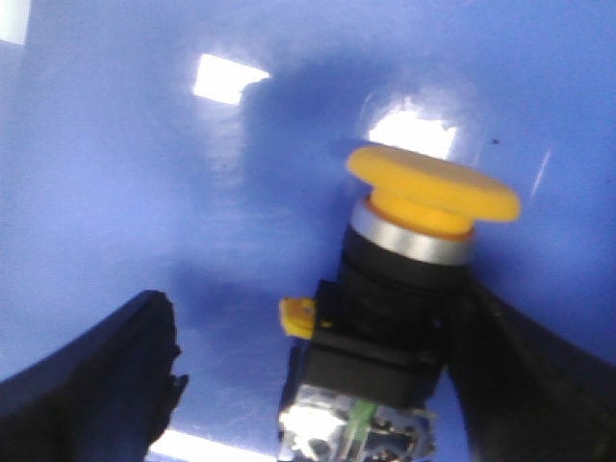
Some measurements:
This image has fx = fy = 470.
The distance from pixel (63,427) to the button seen at (404,290) is 2.6 in.
Looking through the camera, the button seen at (404,290) is about 4.0 in away.
distance from pixel (425,109) to pixel (526,386) is roughly 2.8 in
